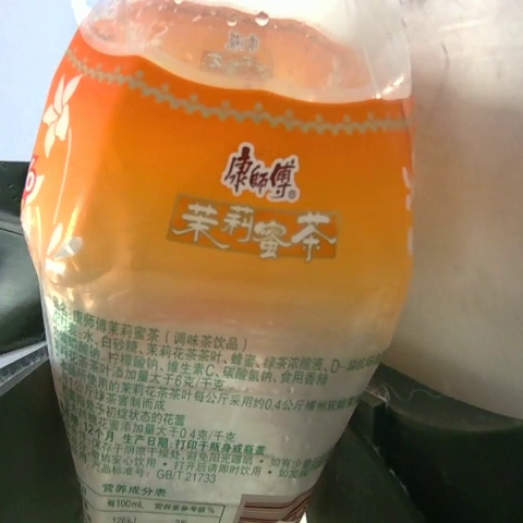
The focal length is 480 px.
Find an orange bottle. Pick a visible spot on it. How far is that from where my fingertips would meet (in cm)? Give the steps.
Where the fingertips would meet: pixel (202, 319), depth ≈ 14.9 cm
Orange bottle: pixel (217, 198), depth ≈ 6.9 cm
Ahead = object depth - fingertip depth = 6.9 - 14.9 = -8.0 cm
Right of the fingertips ≈ 0.4 cm
Down from the fingertips ≈ -2.7 cm
Distance = √(ahead² + right² + down²) = √((-8.0)² + 0.4² + (-2.7)²) = 8.5 cm
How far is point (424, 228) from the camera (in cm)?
11.7
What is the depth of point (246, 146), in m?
0.07
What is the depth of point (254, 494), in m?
0.08
